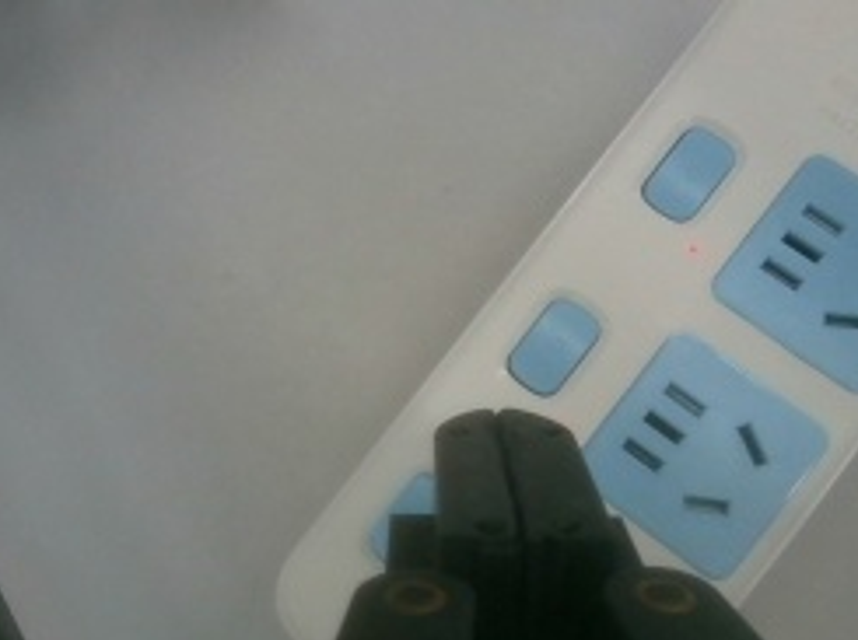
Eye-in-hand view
The breadth of the switch located at (555, 344) is about 1cm.
A straight line from the white power strip located at (740, 368) to the switch located at (555, 344) would be 3cm long.
Taking its longest dimension, the switch located at (555, 344) measures about 2cm.
The switch located at (555, 344) is at a depth of 14cm.
